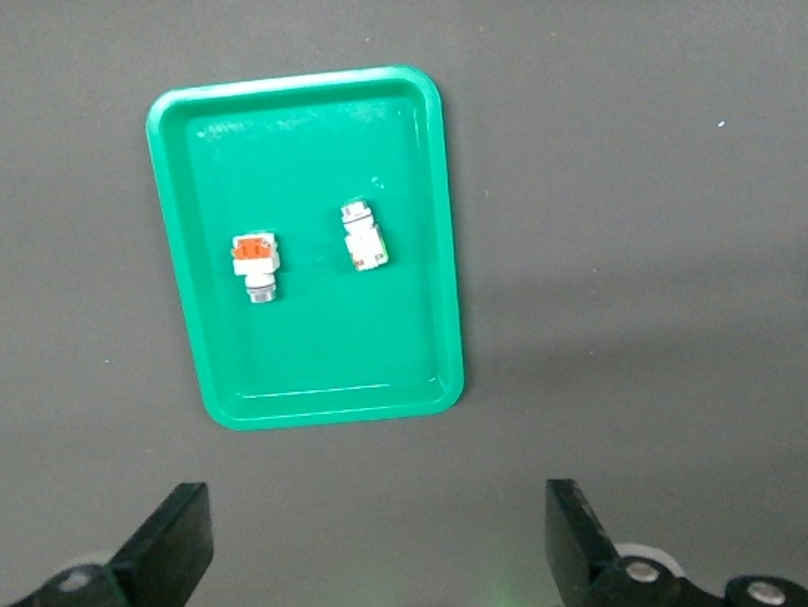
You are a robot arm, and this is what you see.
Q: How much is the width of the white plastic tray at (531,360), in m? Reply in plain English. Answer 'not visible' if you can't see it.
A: not visible
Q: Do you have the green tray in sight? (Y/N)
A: Y.
